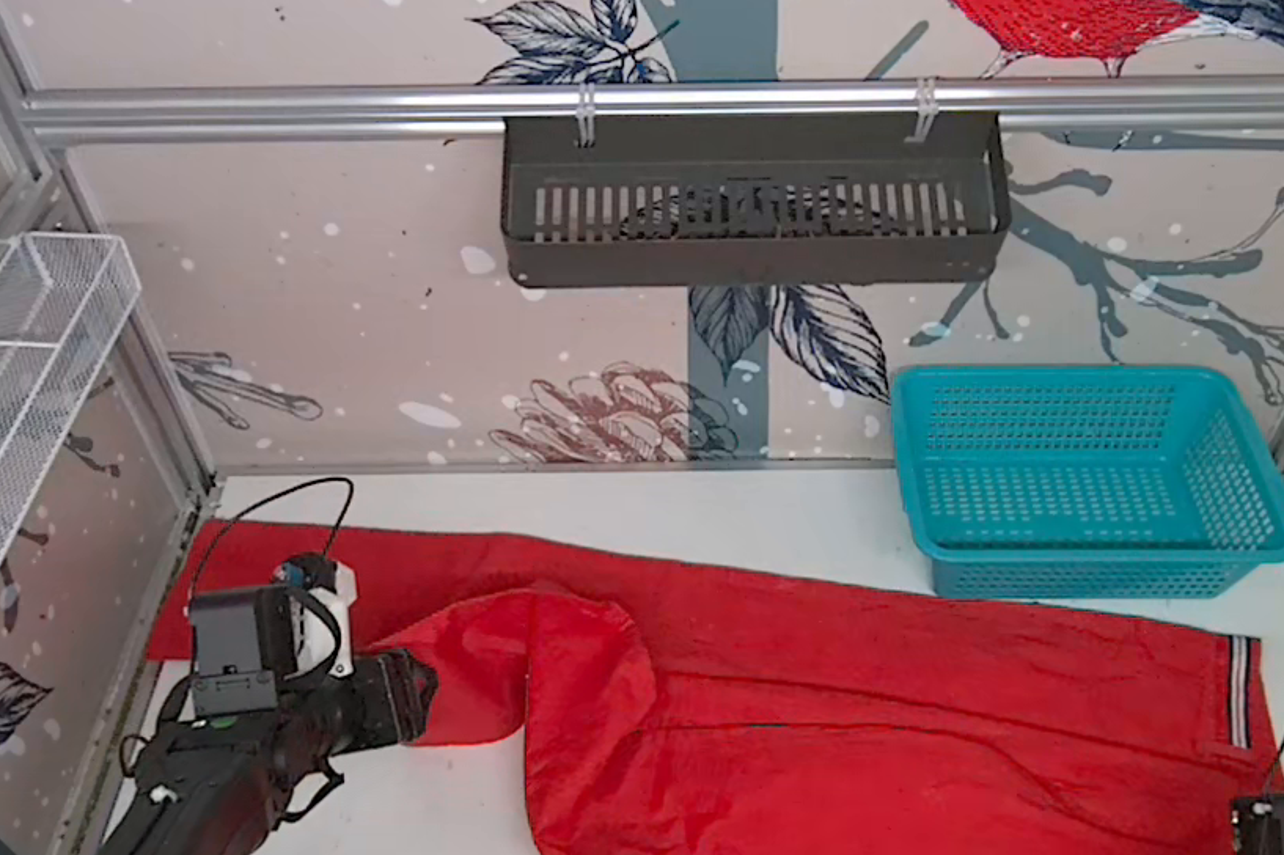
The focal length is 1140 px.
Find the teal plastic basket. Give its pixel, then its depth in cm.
(1132, 478), 124.0 cm
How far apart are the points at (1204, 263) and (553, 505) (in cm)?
71.0
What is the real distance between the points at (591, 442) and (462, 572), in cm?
22.9
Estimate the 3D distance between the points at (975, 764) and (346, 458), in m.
0.760
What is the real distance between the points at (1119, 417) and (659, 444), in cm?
49.7
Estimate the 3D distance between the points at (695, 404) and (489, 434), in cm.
23.3
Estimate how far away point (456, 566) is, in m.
1.154
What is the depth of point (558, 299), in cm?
114.9
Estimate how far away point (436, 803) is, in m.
1.008
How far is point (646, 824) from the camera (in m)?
0.971
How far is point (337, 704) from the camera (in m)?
0.794
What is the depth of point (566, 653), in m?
0.997
